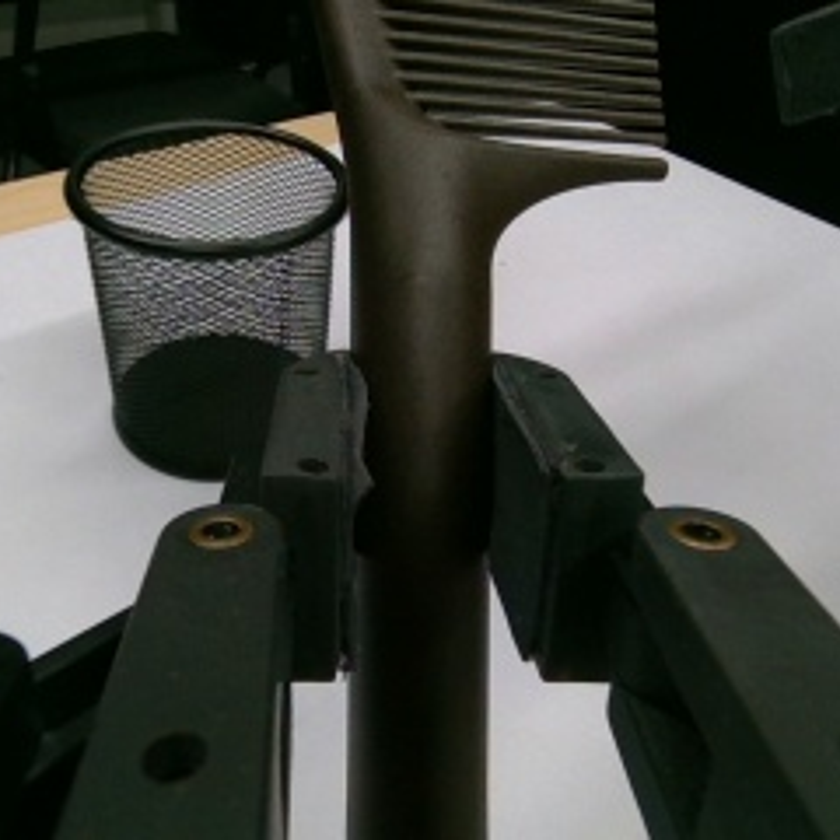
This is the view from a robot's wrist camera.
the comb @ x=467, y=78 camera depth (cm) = 9.4
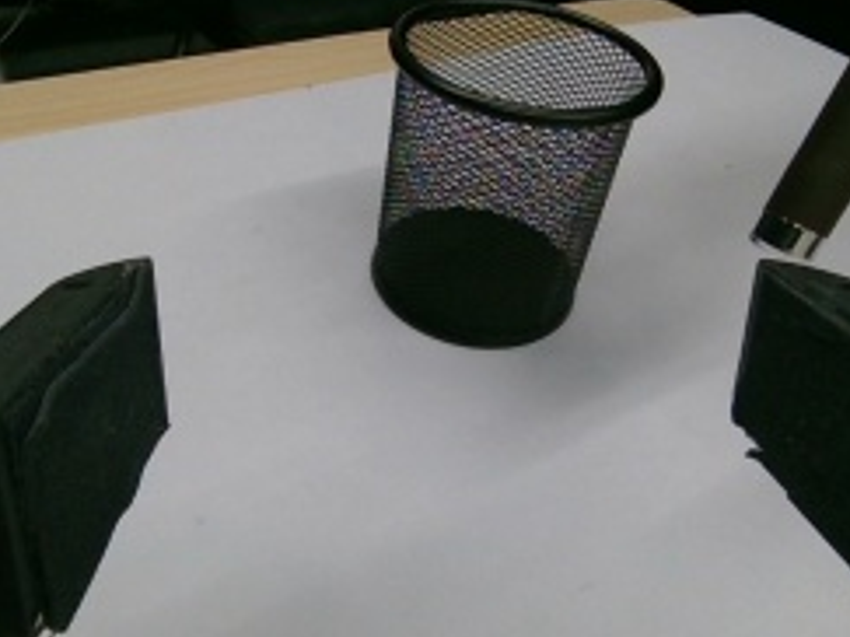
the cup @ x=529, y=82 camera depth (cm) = 29.6
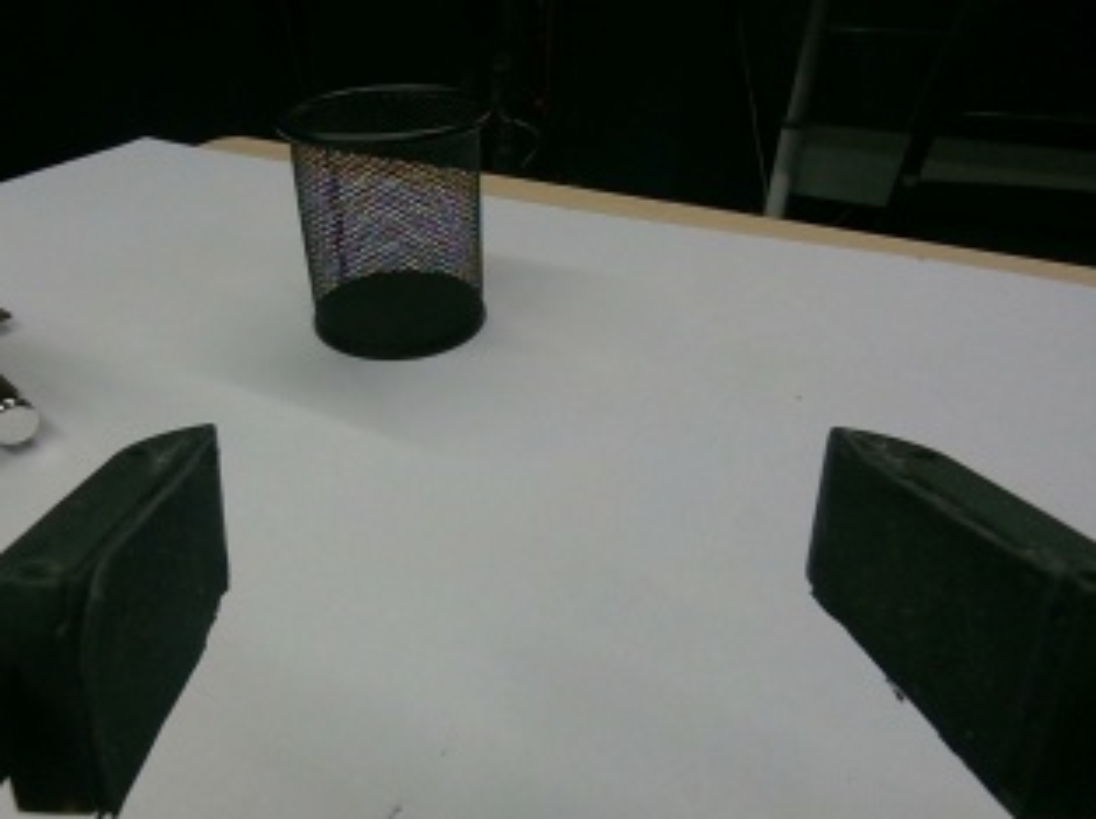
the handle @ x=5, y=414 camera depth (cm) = 28.5
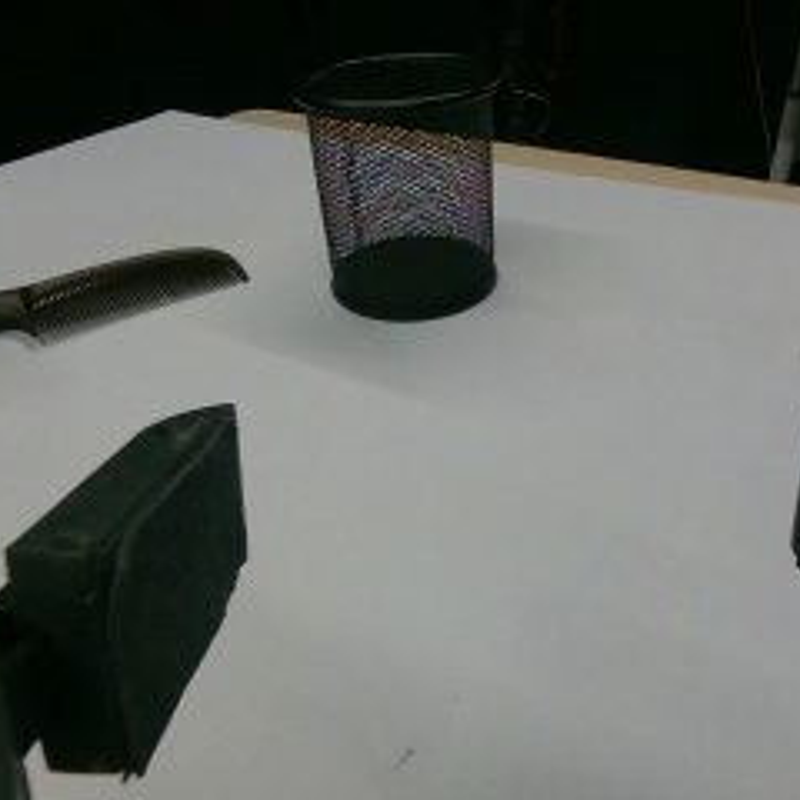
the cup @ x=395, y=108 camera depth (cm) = 27.4
